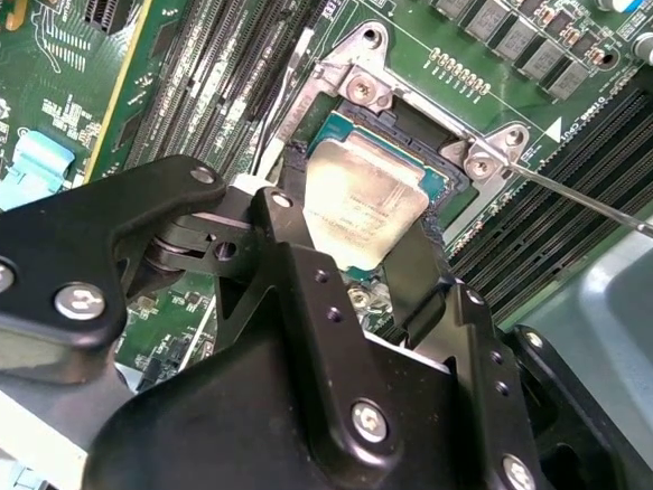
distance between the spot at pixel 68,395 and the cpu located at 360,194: 10.3 centimeters.
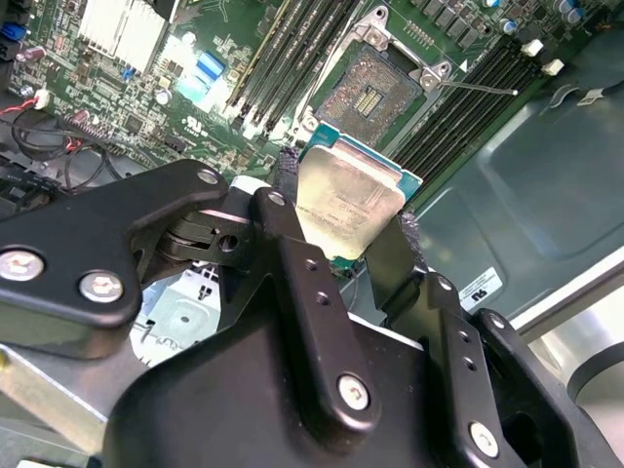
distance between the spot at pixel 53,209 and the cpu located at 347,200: 9.8 centimeters.
